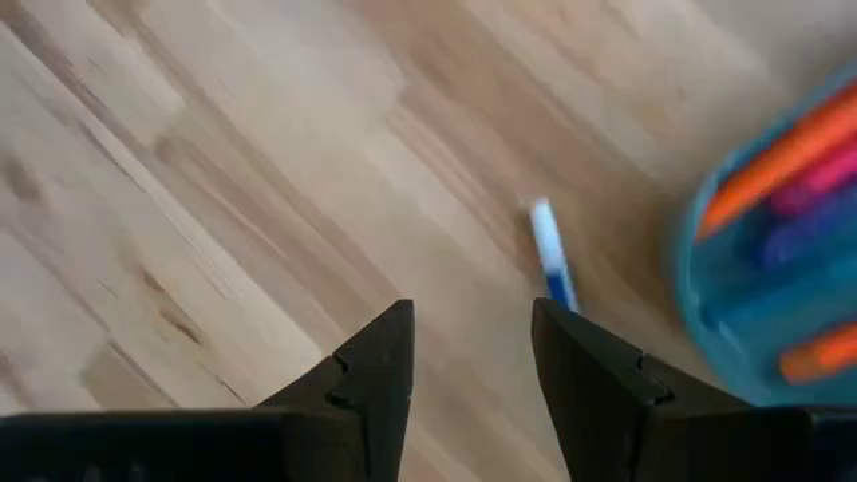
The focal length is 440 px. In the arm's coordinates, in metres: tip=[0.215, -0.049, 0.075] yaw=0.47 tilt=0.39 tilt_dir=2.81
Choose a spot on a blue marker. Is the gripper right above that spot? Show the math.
Blue marker: pixel (551, 271)
Going straight down, the gripper lands at: (515, 266)
Offset right in the image ≈ 0.016 m
Offset up in the image ≈ 0.000 m
Image right, in the arm's axes = (cos(yaw), sin(yaw)) = (cos(0.47), sin(0.47)) = (0.892, 0.453)
Image up, in the arm's axes = (-sin(yaw), cos(yaw)) = (-0.453, 0.892)
Move = offset right × image right + offset up × image up = 0.016 × (0.892, 0.453) + 0.000 × (-0.453, 0.892) = (0.014, 0.007) m
New position = tip + move = (0.215, -0.049) + (0.014, 0.007) = (0.229, -0.042) m
Length of the move = √(0.014² + 0.007²) = 0.016 m
Lined up (within 0.02 m)? 0.016 < 0.02, so yes
